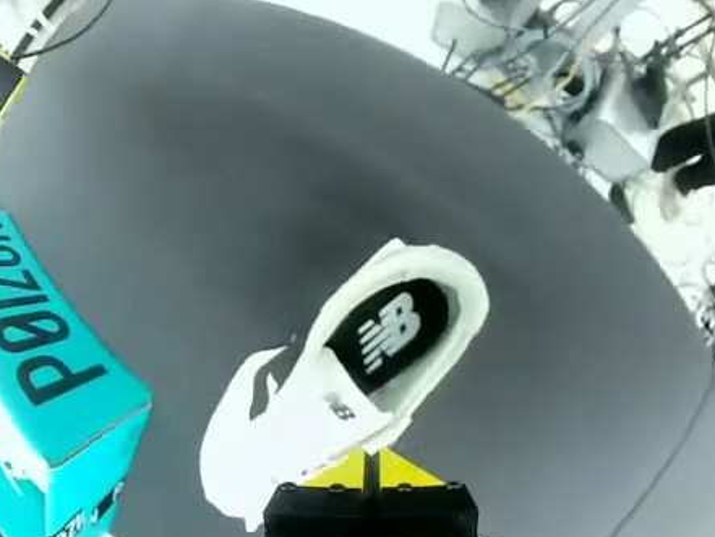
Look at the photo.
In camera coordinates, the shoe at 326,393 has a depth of 7.4 in.
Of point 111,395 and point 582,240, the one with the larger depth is point 582,240.
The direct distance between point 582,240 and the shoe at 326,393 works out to 10.7 in.
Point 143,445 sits 11.2 in from the camera.
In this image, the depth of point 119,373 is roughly 10.7 in.
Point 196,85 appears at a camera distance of 11.5 in.
